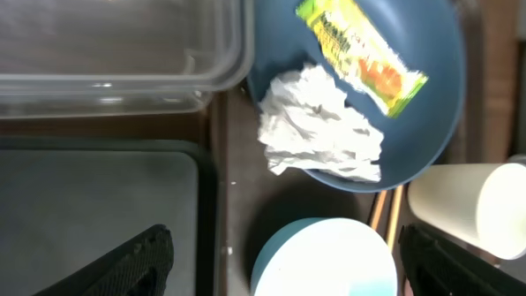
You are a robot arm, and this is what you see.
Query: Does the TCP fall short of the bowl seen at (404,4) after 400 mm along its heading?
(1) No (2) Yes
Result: (1) No
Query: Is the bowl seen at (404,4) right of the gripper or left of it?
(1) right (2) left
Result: (1) right
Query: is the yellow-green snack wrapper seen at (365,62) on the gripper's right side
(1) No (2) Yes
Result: (2) Yes
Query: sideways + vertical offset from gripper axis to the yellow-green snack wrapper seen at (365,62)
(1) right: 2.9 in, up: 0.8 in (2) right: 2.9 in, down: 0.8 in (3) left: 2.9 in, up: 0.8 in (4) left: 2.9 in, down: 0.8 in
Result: (1) right: 2.9 in, up: 0.8 in
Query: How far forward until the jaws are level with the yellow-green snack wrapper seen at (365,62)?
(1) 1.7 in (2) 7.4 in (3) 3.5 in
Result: (2) 7.4 in
